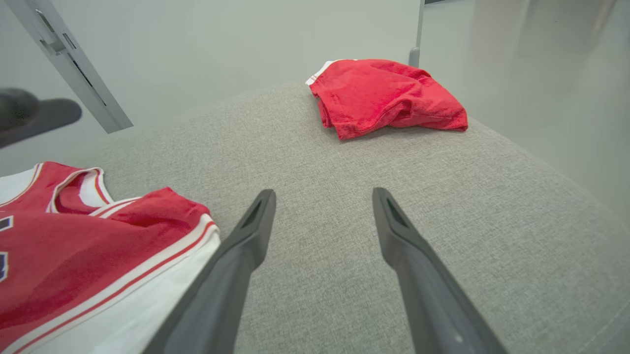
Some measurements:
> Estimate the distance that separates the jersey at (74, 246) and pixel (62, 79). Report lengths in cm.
66.8cm.
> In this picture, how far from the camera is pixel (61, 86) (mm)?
575mm.
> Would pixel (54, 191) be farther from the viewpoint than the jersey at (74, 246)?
Yes.
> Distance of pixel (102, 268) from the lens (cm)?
16.8cm.
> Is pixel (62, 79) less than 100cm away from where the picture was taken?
Yes.
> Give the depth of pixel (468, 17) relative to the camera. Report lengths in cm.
231.8cm.
